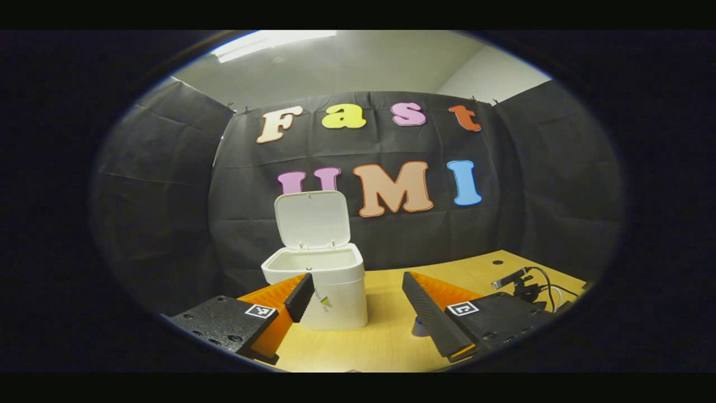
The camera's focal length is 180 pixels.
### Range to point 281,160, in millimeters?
818 millimeters

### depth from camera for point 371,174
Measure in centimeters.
80.1 centimeters

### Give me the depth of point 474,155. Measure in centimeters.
76.0 centimeters

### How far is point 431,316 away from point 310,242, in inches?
17.0 inches

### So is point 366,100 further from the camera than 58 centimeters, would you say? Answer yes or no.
yes

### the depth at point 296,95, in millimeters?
1889 millimeters

